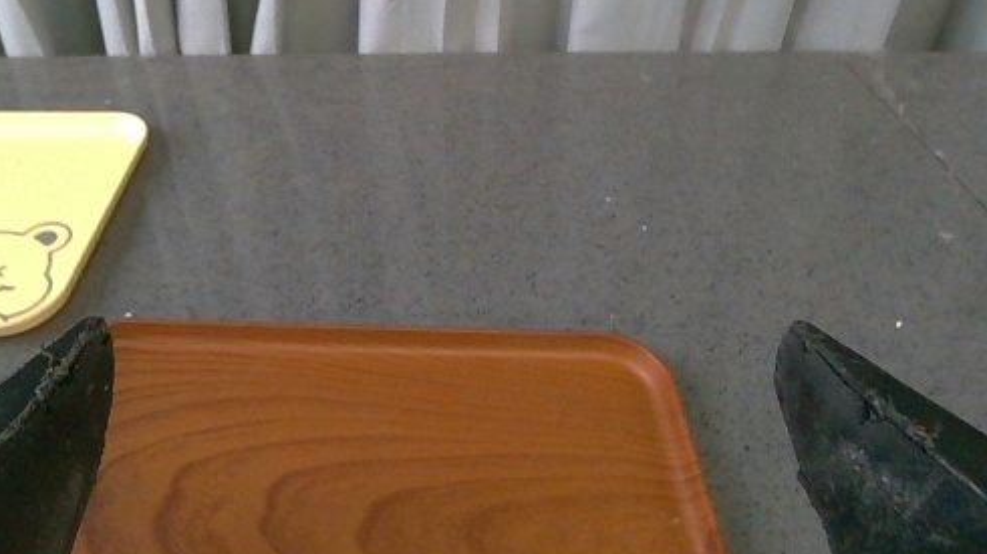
1. Which ways, and how much each, should the gripper shift so its fingertips land on the wooden tray @ x=305, y=480? (Unit: cm) Round it. Tell me briefly.
Approximately 4 cm to the left, 23 cm down and 16 cm forward.
